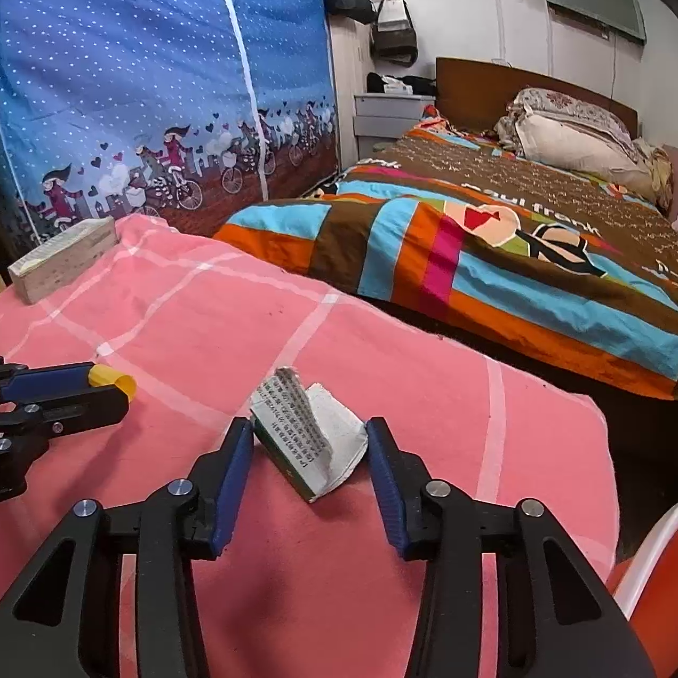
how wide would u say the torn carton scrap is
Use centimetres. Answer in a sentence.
The true width of the torn carton scrap is 4.4 cm.
